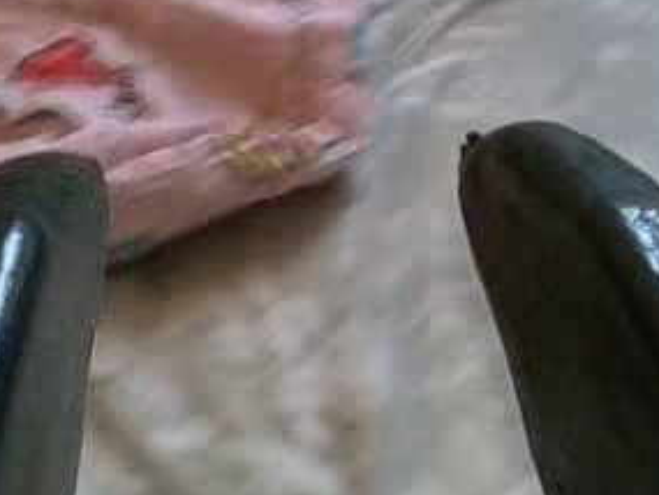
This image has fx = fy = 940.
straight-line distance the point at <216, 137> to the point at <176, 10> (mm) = 162
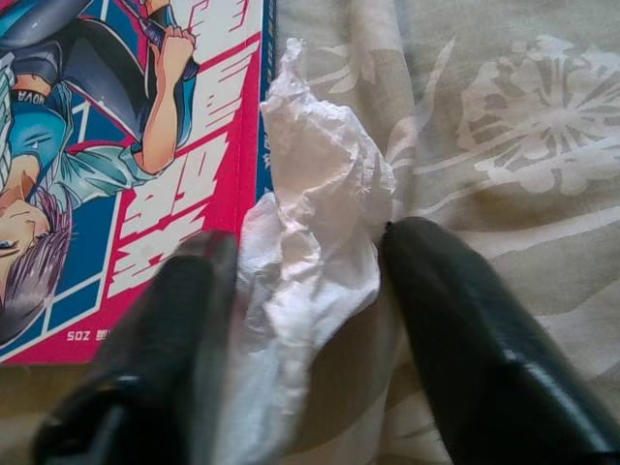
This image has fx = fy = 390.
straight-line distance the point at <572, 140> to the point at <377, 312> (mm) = 75
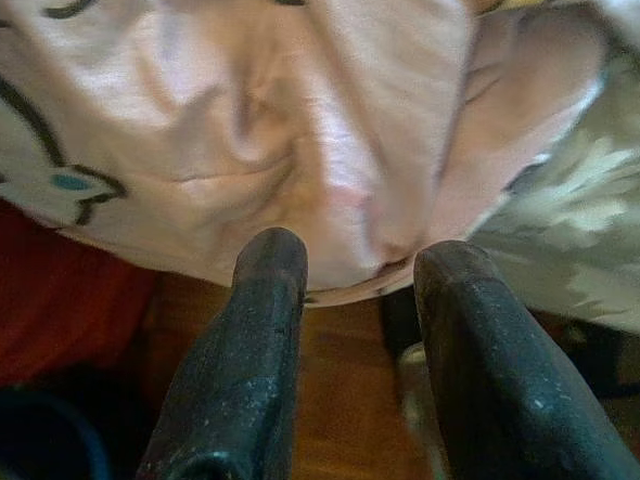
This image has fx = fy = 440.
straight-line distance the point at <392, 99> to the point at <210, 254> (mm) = 156
